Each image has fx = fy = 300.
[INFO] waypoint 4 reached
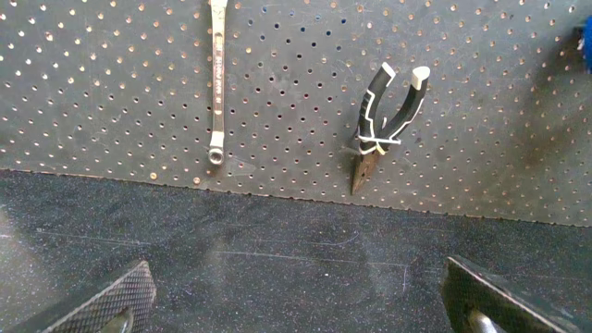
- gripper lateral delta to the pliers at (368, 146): 6.8cm to the right
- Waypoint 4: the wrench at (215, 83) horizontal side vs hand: left
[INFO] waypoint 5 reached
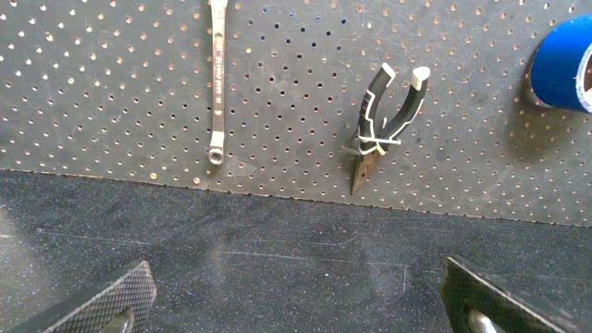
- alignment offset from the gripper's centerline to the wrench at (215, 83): 9.2cm to the left; 1.3cm up
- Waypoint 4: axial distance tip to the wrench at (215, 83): 24.0cm
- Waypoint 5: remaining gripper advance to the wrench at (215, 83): 24.0cm
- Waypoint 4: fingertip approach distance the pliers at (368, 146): 22.5cm
